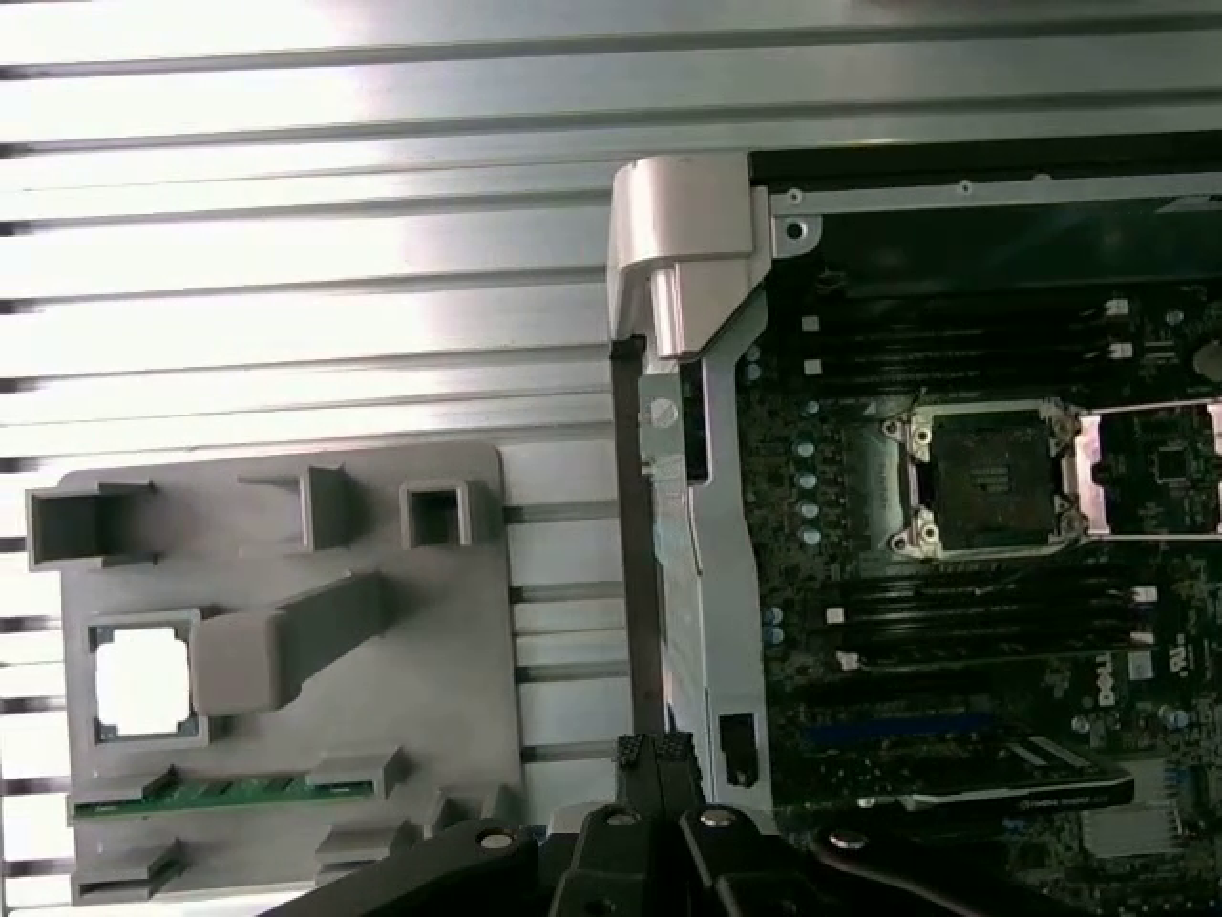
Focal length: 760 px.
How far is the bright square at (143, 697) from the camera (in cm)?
35.6
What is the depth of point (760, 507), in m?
0.36
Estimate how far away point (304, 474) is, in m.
0.33
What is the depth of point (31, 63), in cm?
38.4
